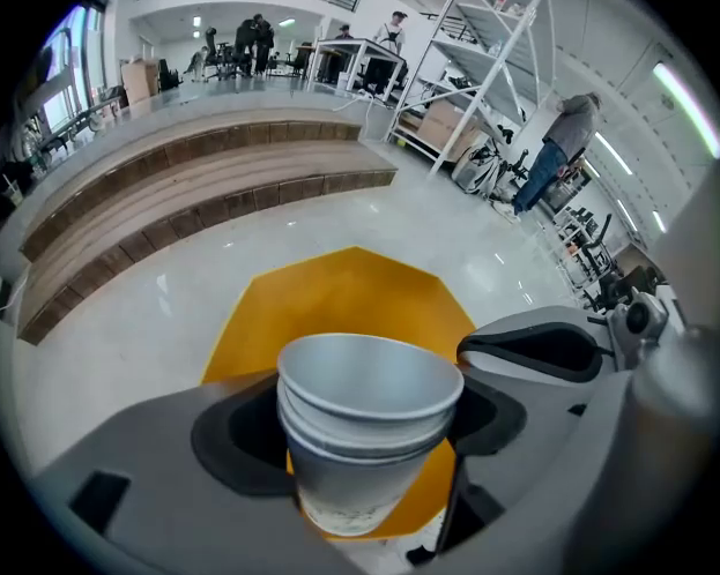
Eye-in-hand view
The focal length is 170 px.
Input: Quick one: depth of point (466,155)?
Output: Point (466,155) is at a depth of 42 inches.
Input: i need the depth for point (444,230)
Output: The range from the camera to point (444,230) is 30 inches.
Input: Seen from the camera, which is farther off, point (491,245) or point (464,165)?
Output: Out of point (491,245) and point (464,165), the one further from the camera is point (464,165).
